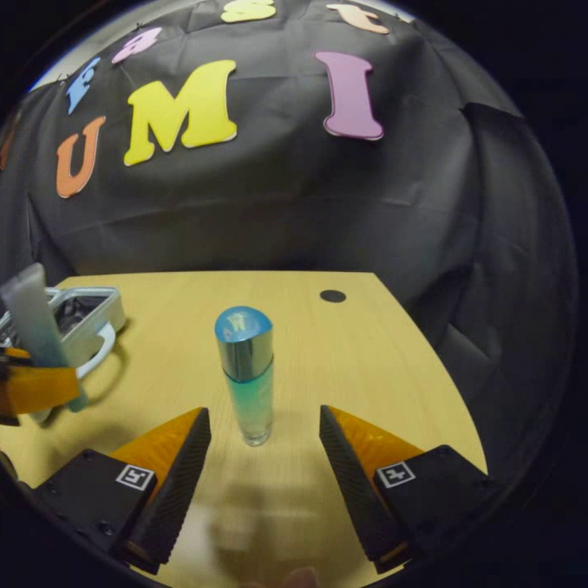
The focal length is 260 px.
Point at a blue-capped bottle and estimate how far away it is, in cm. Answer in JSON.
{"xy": [241, 327], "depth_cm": 15.2}
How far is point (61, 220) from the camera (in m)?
0.681
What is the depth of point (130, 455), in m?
0.082
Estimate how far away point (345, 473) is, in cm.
8.5
